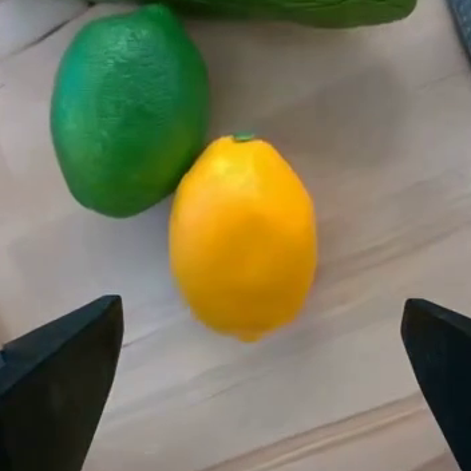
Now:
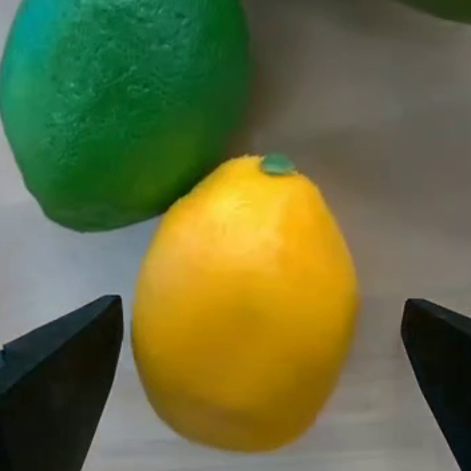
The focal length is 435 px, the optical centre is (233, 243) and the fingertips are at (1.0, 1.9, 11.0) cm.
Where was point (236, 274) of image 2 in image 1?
[235, 202]
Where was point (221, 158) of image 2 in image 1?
[206, 143]
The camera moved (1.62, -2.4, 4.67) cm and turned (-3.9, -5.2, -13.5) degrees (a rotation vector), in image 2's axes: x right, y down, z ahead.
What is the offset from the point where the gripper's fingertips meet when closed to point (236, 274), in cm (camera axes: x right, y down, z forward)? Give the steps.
Same point in image 1: (235, 202)
Lens distortion: small
Corrected for the turn = (235, 202) rotated by (3.9, 5.2, 13.5) degrees = (288, 178)
Shift in y = 178 − 274 = -96 px
Pixels from centre = 178 − 243 = -65 px
Depth = (focal length × move down − pixels from centre × move ahead) ÷ shift = (435 × (-2.4) − (-65) × 4.67) ÷ (-96) = (-1044 − (-303.55)) ÷ (-96) = -740.45 ÷ (-96) = 7.7 cm
Right of the camera = (x − centre x) × depth ÷ focal length = (236 − 233) × 7.7 ÷ 435 = 0.1 cm
Down from the camera = (y − centre y) × depth ÷ focal length = (274 − 243) × 7.7 ÷ 435 = 0.5 cm
From the fingertips = (right, down, depth) − fingertips = (0.1, 0.5, 7.7) − (1.0, 1.9, 11.0) = (-0.9, -1.4, -3.3) cm
Would closing now pinch that exact spot? no
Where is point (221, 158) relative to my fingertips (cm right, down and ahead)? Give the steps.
Same point in image 1: (206, 143)
Lens distortion: small
Corrected for the turn = (206, 143) rotated by (3.9, 5.2, 13.5) degrees = (273, 112)
Shift in x = 273 − 221 = 52 px
Pixels from centre = 273 − 233 = 40 px
Depth = (focal length × move right − pixels from centre × move ahead) ÷ shift = (435 × 1.62 − 40 × 4.67) ÷ 52 = (704.7 − 186.8) ÷ 52 = 517.9 ÷ 52 = 10.0 cm
Right of the camera = (x − centre x) × depth ÷ focal length = (221 − 233) × 10.0 ÷ 435 = -0.3 cm
Down from the camera = (y − centre y) × depth ÷ focal length = (158 − 243) × 10.0 ÷ 435 = -2.0 cm
From the fingertips = (right, down, depth) − fingertips = (-0.3, -2.0, 10.0) − (1.0, 1.9, 11.0) = (-1.3, -3.9, -1.0) cm
Would closing now pinch that exact spot? no
